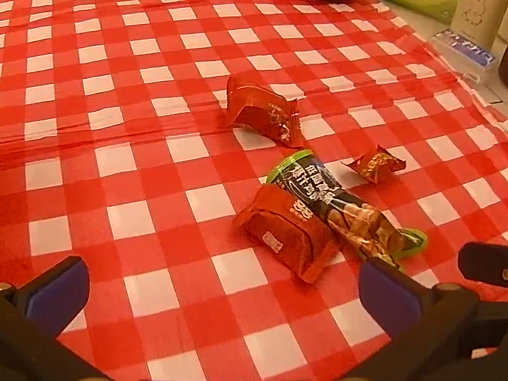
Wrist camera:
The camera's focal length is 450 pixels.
Question: I'm curious how long the red snack packet at pixel (277, 219) is. Report lengths in cm.
Answer: 6.2 cm

Question: How far should the jaws open to grab the red snack packet at pixel (277, 219)? Report lengths in cm.
Answer: 3.6 cm

